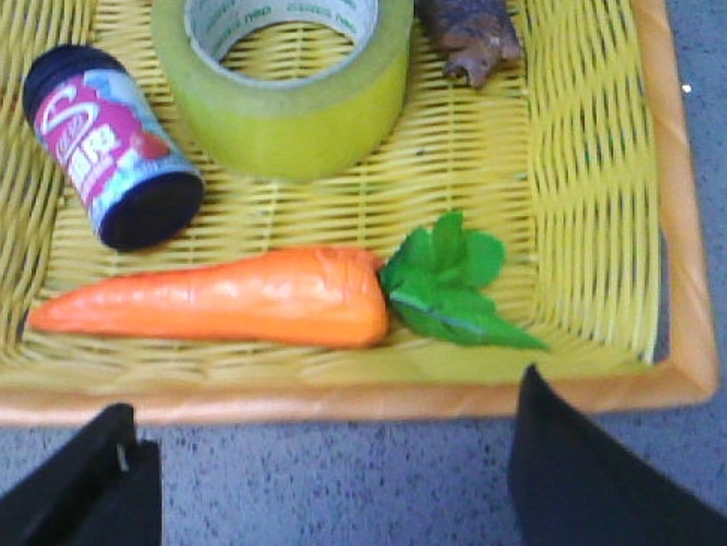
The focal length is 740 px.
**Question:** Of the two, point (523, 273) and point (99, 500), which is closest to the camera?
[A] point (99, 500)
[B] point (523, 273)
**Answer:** [A]

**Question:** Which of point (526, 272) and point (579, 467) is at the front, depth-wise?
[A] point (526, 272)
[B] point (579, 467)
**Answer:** [B]

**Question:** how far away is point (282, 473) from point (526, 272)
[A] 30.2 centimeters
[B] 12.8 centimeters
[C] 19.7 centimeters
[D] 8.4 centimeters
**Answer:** [B]

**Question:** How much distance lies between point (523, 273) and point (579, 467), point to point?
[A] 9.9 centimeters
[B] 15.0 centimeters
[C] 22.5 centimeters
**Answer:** [C]

